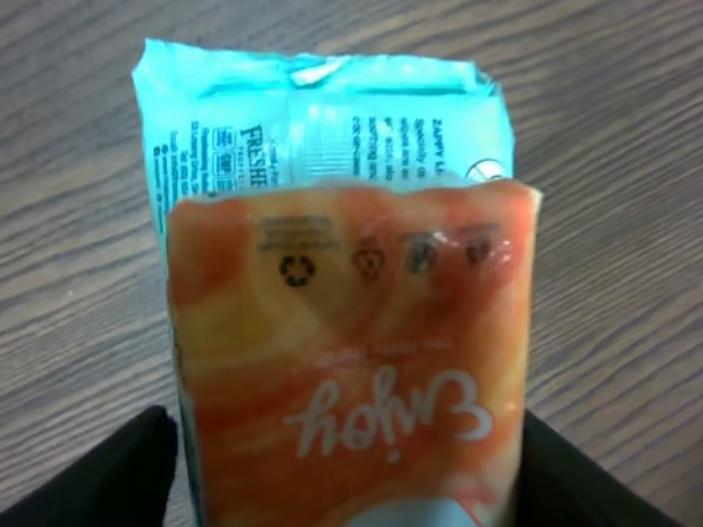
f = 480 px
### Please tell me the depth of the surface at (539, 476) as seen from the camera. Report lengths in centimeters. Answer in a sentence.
The surface at (539, 476) sits about 6.8 cm away.

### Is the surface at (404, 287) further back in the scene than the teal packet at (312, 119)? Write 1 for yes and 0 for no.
0

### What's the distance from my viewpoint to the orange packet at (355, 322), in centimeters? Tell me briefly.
Somewhere near 6.5 cm.

